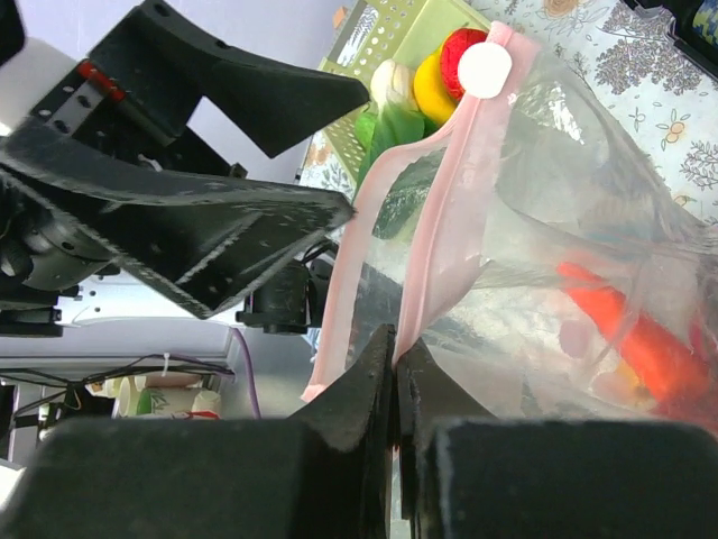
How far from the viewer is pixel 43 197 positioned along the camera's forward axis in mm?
182

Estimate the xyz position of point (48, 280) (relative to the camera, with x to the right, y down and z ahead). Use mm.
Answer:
(-173, 6, 284)

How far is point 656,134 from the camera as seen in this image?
0.368m

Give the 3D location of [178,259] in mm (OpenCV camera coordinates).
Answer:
(-76, -4, 212)

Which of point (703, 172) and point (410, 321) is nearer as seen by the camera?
point (410, 321)

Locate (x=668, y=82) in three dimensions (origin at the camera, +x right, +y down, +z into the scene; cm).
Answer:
(24.6, -14.9, 36.5)

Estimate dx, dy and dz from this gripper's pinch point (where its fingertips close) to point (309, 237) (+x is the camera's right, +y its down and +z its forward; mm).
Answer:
(-32, -33, 57)

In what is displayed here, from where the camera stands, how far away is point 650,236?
271mm

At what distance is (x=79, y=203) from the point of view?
18.8cm

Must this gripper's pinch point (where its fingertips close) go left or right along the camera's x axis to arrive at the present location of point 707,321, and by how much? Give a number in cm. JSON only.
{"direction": "right", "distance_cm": 18.6}

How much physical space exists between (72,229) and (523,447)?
269mm

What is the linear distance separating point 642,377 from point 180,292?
0.245 metres

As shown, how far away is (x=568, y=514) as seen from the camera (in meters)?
0.029

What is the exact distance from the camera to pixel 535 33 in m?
0.471

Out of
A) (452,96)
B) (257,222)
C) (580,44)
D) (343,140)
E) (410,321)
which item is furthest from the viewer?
(343,140)

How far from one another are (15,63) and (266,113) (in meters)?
0.111

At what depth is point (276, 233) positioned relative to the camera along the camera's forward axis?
0.674 feet

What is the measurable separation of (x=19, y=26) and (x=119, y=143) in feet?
0.186

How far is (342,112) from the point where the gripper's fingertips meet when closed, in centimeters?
16.3

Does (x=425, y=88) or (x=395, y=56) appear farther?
(x=395, y=56)

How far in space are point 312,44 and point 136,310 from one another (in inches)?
20.94

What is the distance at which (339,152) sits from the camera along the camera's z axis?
22.56 inches

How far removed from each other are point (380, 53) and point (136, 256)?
1.715 ft

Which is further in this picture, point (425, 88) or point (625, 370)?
point (425, 88)

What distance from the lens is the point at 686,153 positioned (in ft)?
1.144

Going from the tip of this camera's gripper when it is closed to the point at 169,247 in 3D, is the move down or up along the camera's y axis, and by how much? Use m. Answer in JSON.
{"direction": "up", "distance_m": 0.029}

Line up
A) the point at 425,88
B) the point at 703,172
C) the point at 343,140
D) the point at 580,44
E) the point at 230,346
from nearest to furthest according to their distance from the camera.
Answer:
1. the point at 703,172
2. the point at 580,44
3. the point at 425,88
4. the point at 343,140
5. the point at 230,346
